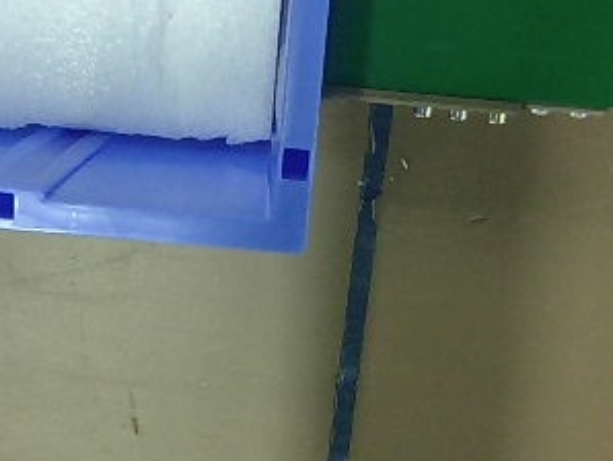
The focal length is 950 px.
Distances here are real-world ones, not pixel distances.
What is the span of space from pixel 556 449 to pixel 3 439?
0.904ft

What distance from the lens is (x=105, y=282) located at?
454 mm

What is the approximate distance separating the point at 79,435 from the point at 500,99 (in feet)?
0.86

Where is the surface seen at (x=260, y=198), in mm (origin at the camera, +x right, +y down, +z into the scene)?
(-16, -11, 336)

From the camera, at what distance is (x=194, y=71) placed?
40.0cm

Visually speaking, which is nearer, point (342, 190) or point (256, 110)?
point (256, 110)

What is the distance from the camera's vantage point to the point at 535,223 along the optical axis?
454 mm

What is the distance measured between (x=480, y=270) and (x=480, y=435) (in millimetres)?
84

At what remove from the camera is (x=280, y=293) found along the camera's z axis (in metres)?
0.46

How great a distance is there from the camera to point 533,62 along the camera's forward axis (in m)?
0.36

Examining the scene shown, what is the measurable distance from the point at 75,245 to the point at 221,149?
0.09 m

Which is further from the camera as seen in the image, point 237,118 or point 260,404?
point 260,404

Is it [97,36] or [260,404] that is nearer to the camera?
[97,36]

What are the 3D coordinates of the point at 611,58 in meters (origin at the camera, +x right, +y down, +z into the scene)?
(0.113, -0.064, 0.365)

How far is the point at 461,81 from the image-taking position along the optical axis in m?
0.36

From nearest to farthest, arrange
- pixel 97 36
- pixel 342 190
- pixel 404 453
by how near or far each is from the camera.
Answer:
pixel 97 36 → pixel 342 190 → pixel 404 453

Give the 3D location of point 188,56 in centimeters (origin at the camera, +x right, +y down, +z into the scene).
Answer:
(-5.0, -7.3, 39.8)

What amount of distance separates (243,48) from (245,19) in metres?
0.01

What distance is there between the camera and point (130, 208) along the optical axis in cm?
30.6

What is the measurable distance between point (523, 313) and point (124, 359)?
19.4 cm

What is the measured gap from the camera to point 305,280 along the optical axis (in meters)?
0.46

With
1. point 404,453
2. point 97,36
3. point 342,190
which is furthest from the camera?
point 404,453

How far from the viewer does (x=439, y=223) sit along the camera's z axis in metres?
0.45
